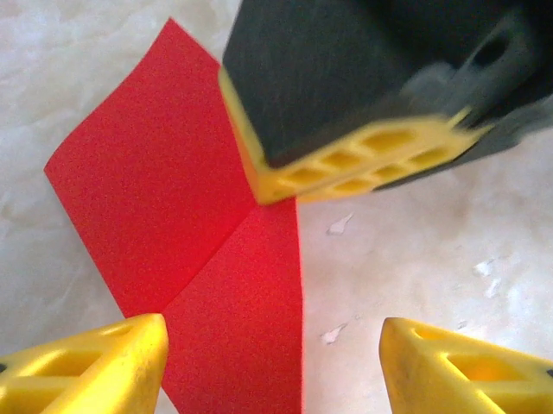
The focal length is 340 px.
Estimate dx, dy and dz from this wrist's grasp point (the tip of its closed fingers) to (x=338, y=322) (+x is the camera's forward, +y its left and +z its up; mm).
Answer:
(59, -30, -16)

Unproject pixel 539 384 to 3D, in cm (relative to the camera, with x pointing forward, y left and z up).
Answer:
(6.0, -4.8, -3.1)

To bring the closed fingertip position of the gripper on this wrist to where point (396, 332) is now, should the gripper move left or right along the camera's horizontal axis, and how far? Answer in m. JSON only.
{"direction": "right", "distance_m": 0.030}

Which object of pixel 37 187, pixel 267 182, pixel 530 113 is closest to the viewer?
pixel 530 113

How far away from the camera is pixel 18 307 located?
0.498ft

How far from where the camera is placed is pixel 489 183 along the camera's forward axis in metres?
0.184

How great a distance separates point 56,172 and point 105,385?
15.0 cm

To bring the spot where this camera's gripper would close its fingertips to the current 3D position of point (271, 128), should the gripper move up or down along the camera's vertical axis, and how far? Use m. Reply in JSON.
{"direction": "up", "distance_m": 0.051}

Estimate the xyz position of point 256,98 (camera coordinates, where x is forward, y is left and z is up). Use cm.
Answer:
(7.6, 0.3, 2.5)

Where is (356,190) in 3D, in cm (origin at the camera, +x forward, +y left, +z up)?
(10.2, -2.6, 0.6)

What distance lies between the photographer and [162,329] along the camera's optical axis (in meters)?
0.092

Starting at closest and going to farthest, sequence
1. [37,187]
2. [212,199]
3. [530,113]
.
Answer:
[530,113] < [212,199] < [37,187]

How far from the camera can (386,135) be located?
70 mm

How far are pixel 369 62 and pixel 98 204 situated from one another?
14.9 centimetres

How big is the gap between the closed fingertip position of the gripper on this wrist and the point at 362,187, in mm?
49

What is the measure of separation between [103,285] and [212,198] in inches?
2.68

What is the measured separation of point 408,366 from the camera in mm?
76

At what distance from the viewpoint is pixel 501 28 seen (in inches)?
1.81

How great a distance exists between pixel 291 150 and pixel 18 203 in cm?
17.1

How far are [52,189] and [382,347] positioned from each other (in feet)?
0.574

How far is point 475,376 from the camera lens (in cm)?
7.2

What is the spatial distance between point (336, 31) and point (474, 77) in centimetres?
2.4

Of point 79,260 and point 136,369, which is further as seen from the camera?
point 79,260

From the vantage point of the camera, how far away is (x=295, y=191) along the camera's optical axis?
0.095m

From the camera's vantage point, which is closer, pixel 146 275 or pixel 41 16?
pixel 146 275

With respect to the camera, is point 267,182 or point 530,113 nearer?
point 530,113

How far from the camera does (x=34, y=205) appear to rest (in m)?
0.173
